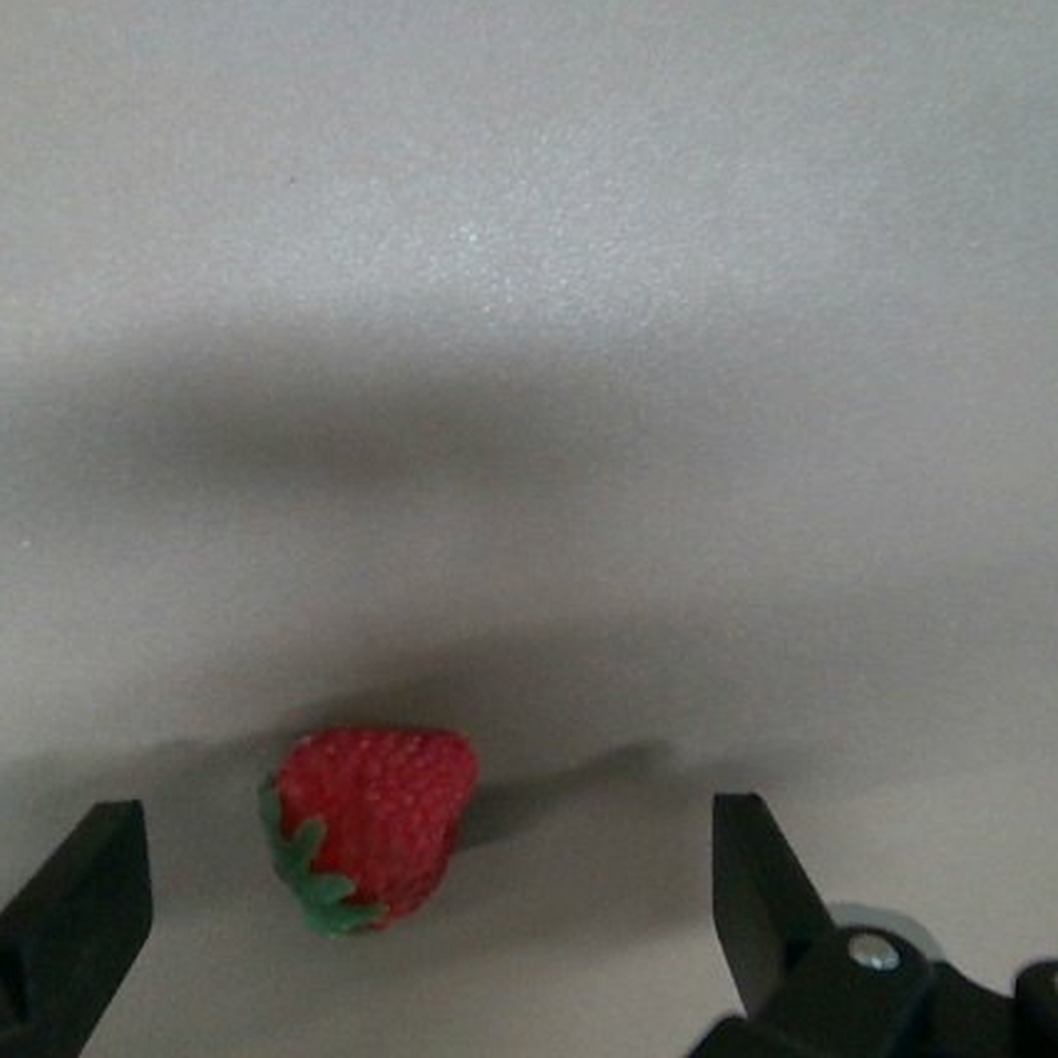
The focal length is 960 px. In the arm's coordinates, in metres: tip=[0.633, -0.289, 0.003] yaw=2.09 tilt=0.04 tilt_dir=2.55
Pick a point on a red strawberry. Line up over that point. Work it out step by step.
Red strawberry: at (366, 803)
Where the gripper would land: (432, 815)
Gap right in the image ≈ -0.010 m
Gap up in the image ≈ 0.007 m
Image right, in the arm's axes = (cos(yaw), sin(yaw)) = (cos(2.09), sin(2.09)) = (-0.496, 0.868)
Image up, in the arm's axes = (-sin(yaw), cos(yaw)) = (-0.868, -0.496)
Move = gap right × image right + gap up × image up = -0.010 × (-0.496, 0.868) + 0.007 × (-0.868, -0.496) = (-0.001, -0.012) m
Target = tip + move = (0.633, -0.289) + (-0.001, -0.012) = (0.632, -0.301) m
Distance to move = √((-0.001)² + (-0.012)²) = 0.012 m
Lined up before moving (within 0.02 m)? 0.012 < 0.02, so yes
